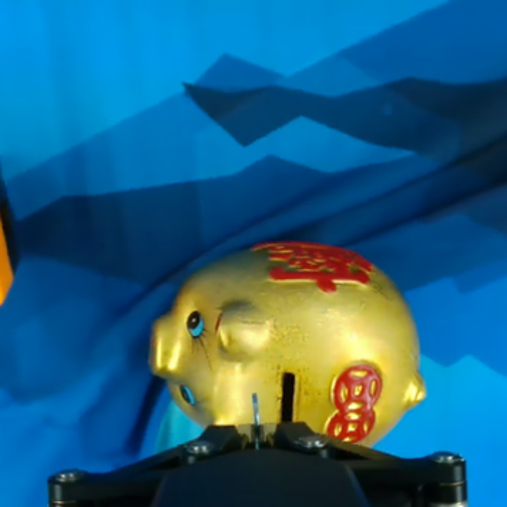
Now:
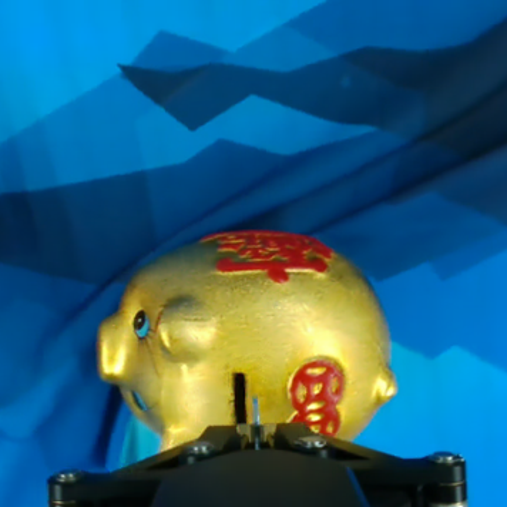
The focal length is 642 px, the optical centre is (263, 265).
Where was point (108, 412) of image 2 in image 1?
[145, 405]
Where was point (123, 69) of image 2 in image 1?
[186, 87]
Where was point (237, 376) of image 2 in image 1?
[286, 376]
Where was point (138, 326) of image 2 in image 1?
[192, 326]
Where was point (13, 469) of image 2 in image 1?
[53, 454]
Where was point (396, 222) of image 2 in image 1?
[424, 239]
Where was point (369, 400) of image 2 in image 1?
[401, 403]
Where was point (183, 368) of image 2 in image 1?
[237, 366]
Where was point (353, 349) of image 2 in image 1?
[391, 356]
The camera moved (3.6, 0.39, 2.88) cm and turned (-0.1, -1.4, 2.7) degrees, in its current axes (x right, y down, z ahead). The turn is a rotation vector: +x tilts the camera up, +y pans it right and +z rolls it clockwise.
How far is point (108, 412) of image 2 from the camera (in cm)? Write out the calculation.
Same point in image 1: (145, 405)
Lens distortion: small
With the camera's turn undone = (145, 405) rotated by (0.1, 1.4, -2.7) degrees = (168, 408)
Parallax in x = 168 - 108 = 60 px
Pixels from centre = 168 - 263 = -95 px
Depth = (focal length * move right - pixels from centre * move ahead) / parallax = (642 * 3.6 - (-95) * 2.88) / 60 = (2311.2 - (-273.6)) / 60 = 2584.8 / 60 = 43.1 cm
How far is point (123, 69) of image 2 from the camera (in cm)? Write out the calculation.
Same point in image 1: (186, 87)
Lens distortion: small
With the camera's turn undone = (186, 87) rotated by (0.1, 1.4, -2.7) degrees = (194, 90)
Parallax in x = 194 - 123 = 71 px
Pixels from centre = 194 - 263 = -69 px
Depth = (focal length * move right - pixels from centre * move ahead) / parallax = (642 * 3.6 - (-69) * 2.88) / 71 = (2311.2 - (-198.72)) / 71 = 2509.92 / 71 = 35.4 cm
